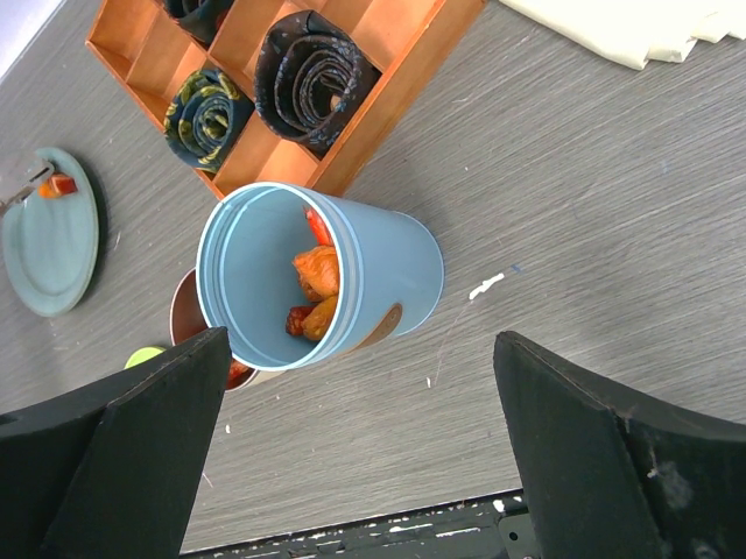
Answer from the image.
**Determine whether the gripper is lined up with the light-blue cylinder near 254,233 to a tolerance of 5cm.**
no

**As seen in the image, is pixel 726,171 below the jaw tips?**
no

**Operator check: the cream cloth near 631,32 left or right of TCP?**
right

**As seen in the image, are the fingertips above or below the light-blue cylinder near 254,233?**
below

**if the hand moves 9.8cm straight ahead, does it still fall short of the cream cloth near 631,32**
yes

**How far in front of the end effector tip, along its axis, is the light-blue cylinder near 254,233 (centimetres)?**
13.3cm

